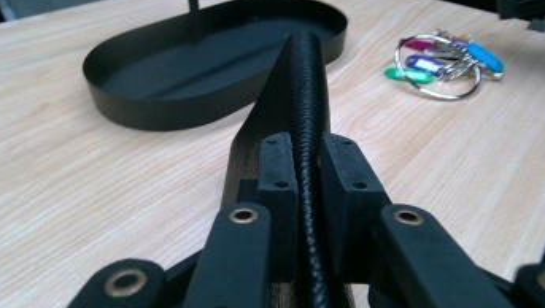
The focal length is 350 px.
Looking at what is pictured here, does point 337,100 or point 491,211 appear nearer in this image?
point 491,211

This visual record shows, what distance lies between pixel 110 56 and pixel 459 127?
1.091ft

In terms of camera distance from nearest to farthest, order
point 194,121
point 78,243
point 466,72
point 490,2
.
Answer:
point 78,243, point 194,121, point 466,72, point 490,2

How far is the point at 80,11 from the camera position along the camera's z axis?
1.580 feet

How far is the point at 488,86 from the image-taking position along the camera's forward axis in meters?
0.34

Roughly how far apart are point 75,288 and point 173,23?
0.969 ft

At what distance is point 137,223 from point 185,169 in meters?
0.05

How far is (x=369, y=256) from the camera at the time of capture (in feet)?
0.26

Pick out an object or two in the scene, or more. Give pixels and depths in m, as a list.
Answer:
- black oval tray (156, 111): 0.266 m

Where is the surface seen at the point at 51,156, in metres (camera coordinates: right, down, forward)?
(-0.165, 0.002, 0.255)

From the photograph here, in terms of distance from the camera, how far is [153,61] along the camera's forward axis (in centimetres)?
36.8

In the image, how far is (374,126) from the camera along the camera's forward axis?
0.29m

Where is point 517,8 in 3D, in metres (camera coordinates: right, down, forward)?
(0.242, -0.144, 0.335)

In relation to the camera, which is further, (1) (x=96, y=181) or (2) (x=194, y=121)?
(2) (x=194, y=121)

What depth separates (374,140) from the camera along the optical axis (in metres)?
0.28

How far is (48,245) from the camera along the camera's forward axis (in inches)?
7.83

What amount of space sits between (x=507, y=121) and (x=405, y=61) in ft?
0.40

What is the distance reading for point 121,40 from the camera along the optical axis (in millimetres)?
346
